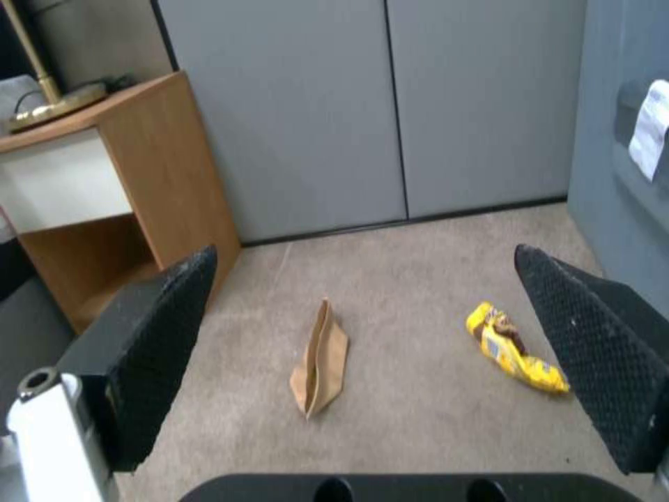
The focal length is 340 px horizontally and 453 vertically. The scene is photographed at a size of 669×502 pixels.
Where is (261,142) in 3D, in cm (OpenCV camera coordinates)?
(-20.7, -22.9, 96.3)

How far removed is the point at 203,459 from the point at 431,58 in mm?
785

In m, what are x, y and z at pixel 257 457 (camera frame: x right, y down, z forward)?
(-0.133, 0.268, 0.582)

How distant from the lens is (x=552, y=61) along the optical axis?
2.348ft

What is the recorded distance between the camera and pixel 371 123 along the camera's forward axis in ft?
2.854

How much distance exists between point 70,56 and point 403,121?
0.941 metres

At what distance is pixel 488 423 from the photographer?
0.510 m

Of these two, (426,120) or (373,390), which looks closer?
(373,390)

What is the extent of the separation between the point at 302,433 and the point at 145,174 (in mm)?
556

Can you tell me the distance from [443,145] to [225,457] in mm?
719

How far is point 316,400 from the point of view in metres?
0.614

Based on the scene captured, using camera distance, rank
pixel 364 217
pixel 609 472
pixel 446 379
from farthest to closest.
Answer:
pixel 364 217
pixel 446 379
pixel 609 472

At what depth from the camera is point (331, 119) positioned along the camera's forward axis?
88.9 cm

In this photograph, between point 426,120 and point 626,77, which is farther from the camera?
point 426,120

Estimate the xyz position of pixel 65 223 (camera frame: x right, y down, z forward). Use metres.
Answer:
(-0.620, -0.046, 0.775)

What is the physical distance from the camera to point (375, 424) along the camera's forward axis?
55.8cm

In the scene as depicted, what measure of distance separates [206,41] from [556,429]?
0.951m

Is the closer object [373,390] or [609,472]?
[609,472]

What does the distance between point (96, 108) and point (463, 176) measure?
0.879 metres

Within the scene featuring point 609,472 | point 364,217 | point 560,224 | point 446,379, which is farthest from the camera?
point 364,217

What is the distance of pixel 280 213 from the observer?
1064 mm

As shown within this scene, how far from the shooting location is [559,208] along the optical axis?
842 mm

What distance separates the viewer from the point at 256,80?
879 mm
